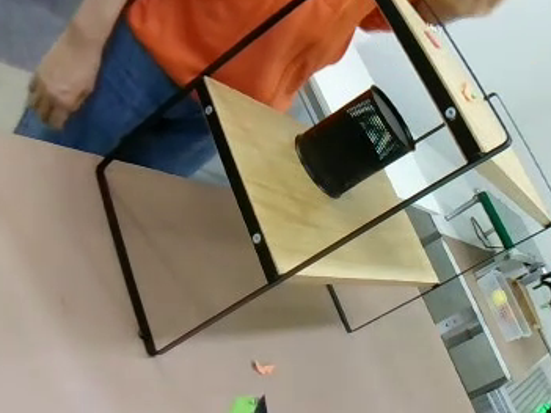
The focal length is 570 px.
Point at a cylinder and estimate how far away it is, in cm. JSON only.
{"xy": [363, 137], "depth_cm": 55.9}
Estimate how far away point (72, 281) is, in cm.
45.7
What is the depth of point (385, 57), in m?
1.993
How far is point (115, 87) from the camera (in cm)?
65.2
